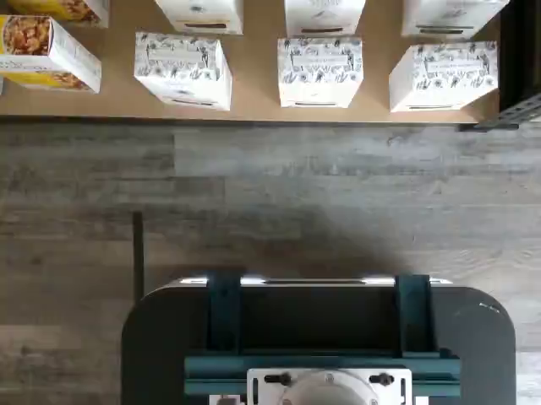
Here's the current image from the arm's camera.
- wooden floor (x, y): (x=270, y=194)
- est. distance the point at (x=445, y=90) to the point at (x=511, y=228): 36.7 centimeters
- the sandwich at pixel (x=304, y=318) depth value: No sandwich visible
